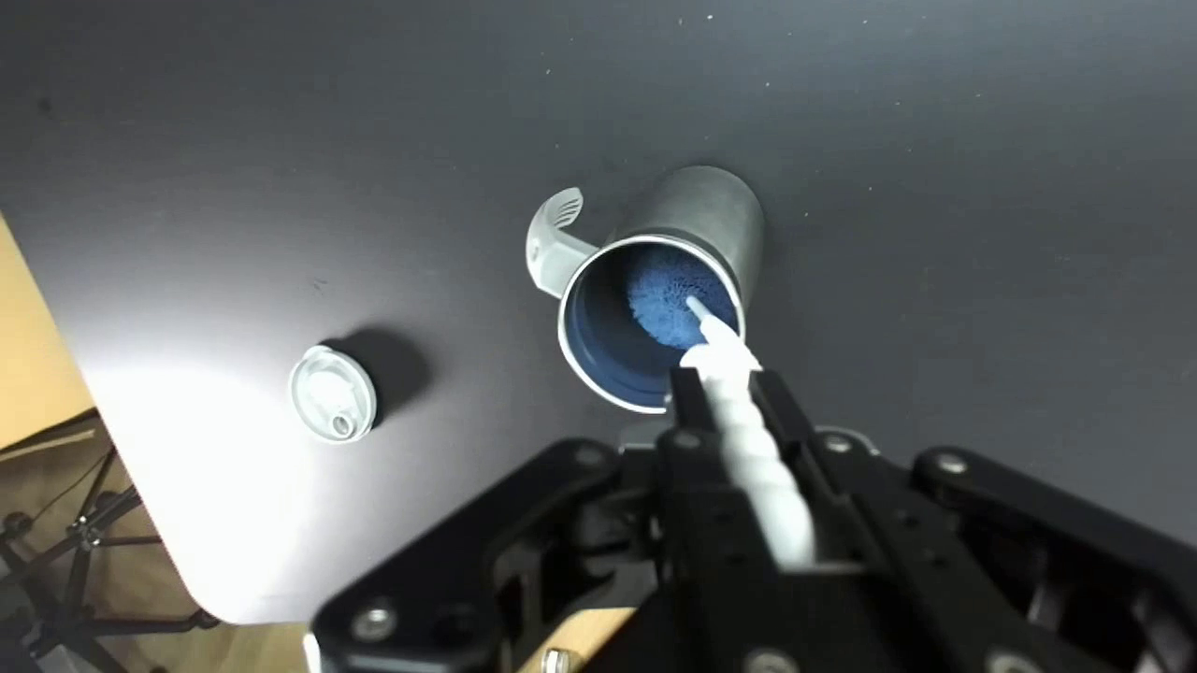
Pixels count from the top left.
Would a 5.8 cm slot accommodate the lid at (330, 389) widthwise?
No
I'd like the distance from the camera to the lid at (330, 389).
24.9 in
